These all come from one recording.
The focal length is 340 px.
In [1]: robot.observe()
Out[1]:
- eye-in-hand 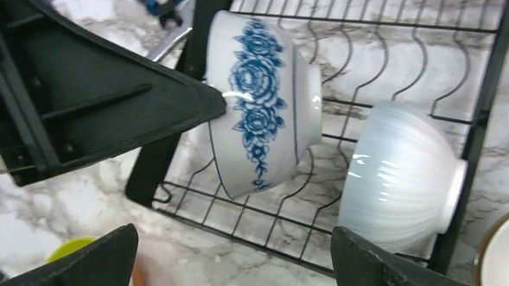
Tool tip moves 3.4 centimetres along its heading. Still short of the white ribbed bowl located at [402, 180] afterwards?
Yes

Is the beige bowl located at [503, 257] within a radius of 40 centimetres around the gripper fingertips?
Yes

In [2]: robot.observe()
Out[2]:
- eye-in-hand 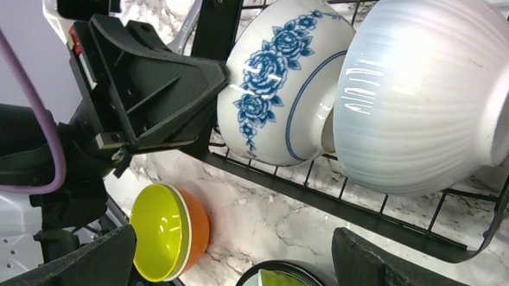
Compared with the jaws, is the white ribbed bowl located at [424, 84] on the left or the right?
Right

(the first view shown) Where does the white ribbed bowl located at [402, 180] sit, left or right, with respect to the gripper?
Right

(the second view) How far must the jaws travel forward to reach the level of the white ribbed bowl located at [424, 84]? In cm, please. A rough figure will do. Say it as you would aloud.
Five centimetres

